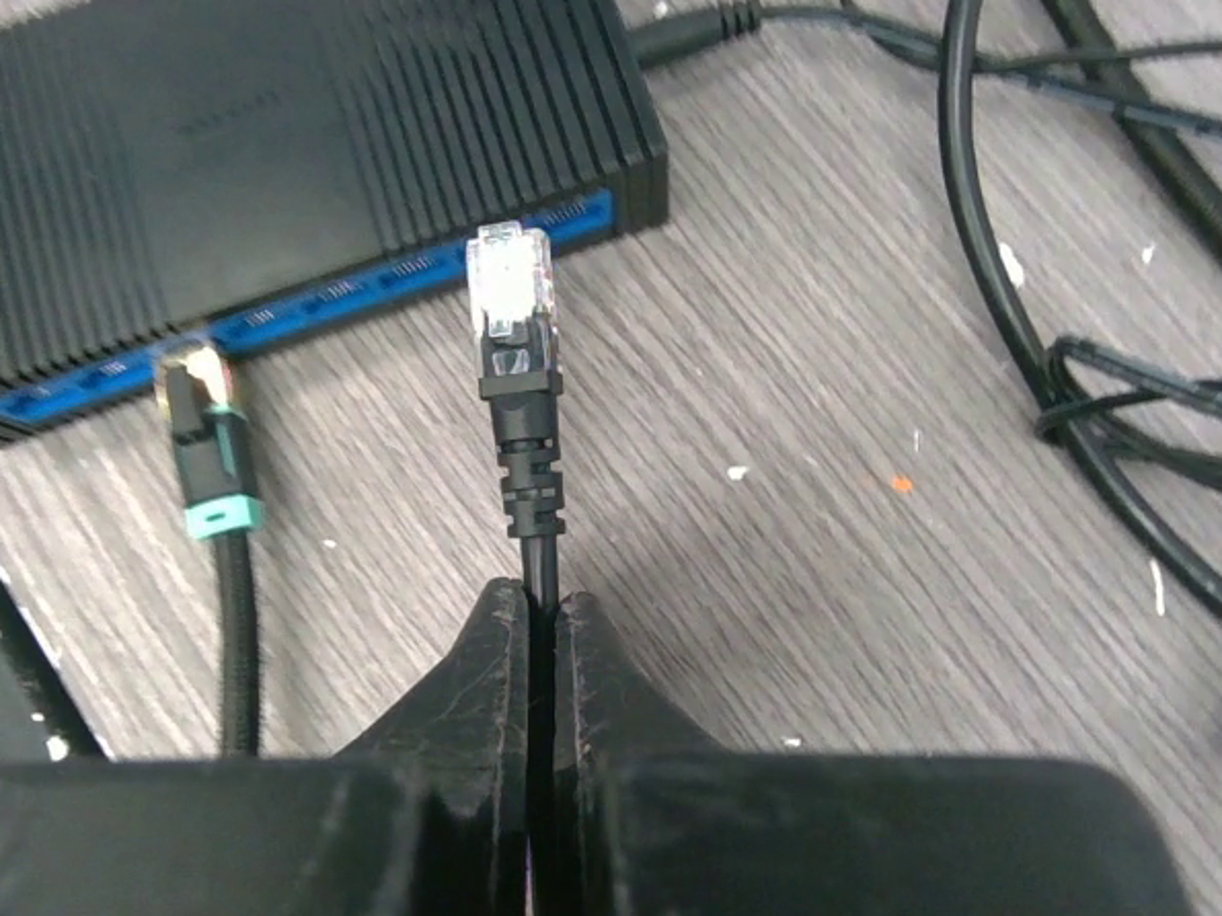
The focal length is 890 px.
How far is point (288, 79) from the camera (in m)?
0.15
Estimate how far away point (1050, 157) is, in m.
0.17
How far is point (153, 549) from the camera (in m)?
0.17
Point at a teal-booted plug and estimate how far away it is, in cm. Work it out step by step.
Position in the image: (196, 380)
Edges: (188, 344), (230, 531)
Apparent span = sqrt((230 - 188)**2 + (531 - 344)**2) = 192 px
True span ~ 3.4 cm
Depth = focal length * true span / apparent span = 890 * 3.4 / 192 = 15.8 cm
